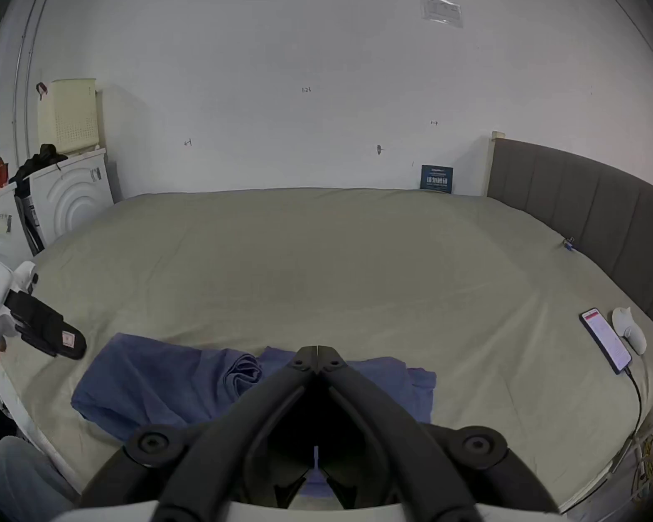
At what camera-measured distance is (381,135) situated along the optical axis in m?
0.976

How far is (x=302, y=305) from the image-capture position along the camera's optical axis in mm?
369

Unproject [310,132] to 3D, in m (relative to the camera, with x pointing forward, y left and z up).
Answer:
(0.978, 0.073, 0.593)

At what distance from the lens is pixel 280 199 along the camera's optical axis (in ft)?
2.906

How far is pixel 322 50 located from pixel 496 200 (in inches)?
41.79

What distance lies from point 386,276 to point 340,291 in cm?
9.9

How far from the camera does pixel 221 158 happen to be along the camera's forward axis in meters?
1.042

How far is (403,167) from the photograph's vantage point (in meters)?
1.048

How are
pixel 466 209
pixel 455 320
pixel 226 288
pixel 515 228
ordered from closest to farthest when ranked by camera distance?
1. pixel 455 320
2. pixel 226 288
3. pixel 515 228
4. pixel 466 209

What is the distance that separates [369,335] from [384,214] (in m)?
0.495

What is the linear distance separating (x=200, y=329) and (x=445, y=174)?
1.210m

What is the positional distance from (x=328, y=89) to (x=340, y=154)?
1.024 ft

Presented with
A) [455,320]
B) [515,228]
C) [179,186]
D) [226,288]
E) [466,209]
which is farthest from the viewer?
[179,186]

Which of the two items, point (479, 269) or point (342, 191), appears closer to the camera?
point (479, 269)

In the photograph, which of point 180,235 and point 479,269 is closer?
point 479,269

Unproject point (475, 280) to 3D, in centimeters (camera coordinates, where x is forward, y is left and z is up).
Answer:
(40.9, -29.5, -4.2)

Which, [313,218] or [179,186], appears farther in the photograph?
[179,186]

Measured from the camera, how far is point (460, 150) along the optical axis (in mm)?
976

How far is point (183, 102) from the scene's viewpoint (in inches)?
34.58

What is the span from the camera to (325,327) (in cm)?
33.0

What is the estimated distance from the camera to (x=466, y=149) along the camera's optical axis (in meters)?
0.970

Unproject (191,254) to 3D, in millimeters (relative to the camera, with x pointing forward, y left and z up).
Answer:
(497, 317, 12)

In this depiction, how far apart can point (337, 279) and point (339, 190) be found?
67.1cm
